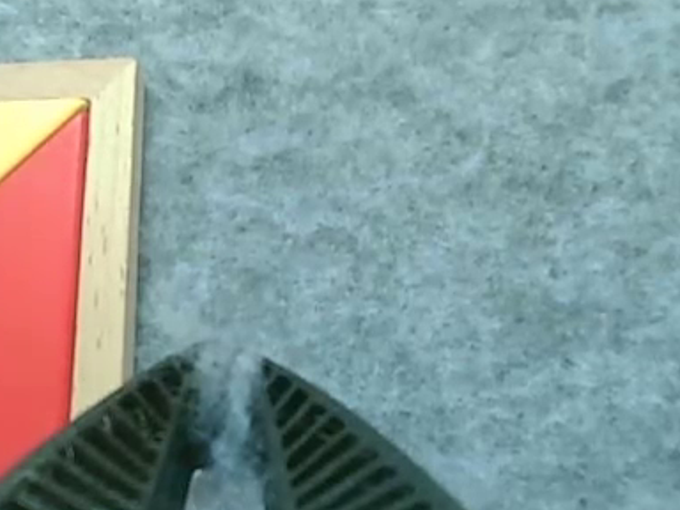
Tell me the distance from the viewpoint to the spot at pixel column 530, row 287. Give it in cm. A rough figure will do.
Estimated at 16 centimetres.
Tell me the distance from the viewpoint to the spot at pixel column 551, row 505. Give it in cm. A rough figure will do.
Estimated at 15 centimetres.
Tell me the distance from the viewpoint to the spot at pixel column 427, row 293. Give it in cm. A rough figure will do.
Estimated at 16 centimetres.
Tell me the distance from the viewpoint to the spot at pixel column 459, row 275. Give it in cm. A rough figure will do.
Estimated at 16 centimetres.
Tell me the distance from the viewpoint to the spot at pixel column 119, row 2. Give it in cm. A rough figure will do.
Estimated at 18 centimetres.
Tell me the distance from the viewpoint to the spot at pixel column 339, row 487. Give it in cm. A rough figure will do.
Estimated at 10 centimetres.
